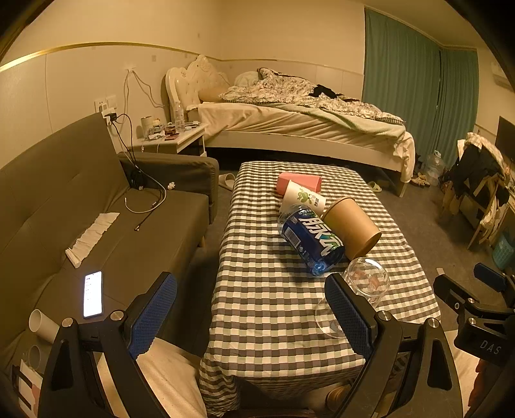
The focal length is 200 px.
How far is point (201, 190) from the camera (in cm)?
87.8
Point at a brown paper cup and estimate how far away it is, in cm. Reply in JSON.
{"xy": [344, 216], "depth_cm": 30.0}
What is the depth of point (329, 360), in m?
0.19
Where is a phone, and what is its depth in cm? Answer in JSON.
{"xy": [92, 280], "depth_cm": 45.8}
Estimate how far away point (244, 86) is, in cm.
158.2
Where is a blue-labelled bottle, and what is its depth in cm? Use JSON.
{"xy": [299, 225], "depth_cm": 29.6}
